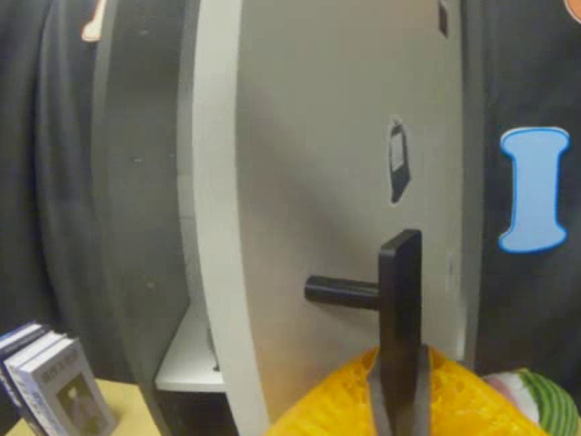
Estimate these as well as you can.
Query: Give me the depth of the surface at (x=566, y=61). Report lengths in millimetres.
Result: 691 millimetres
Query: Tell me if the dark grey shoe cabinet @ (x=142, y=183) is nearer to the camera than 310 millimetres. True or false?
Result: False
Query: How far does the dark grey shoe cabinet @ (x=142, y=183) sit from the white shelf @ (x=193, y=356) (millimetres)?
Result: 237 millimetres
Query: How far away does the white shelf @ (x=193, y=356) sit from the point where this was shot (millimetres)?
Result: 503 millimetres
Query: In the actual world, the surface at (x=118, y=150) is how far from the surface at (x=153, y=298) (millimetres)?
Result: 207 millimetres
Query: Looking at this photo, what's the depth of the surface at (x=118, y=150) (millimetres)?
Result: 414 millimetres
Query: Work out how far the surface at (x=189, y=243) is from the camera's viewpoint. Report lengths in millimetres.
Result: 699 millimetres
Query: I want to know how far the surface at (x=74, y=67) is from the camera. Report lengths in millimetres.
Result: 883 millimetres
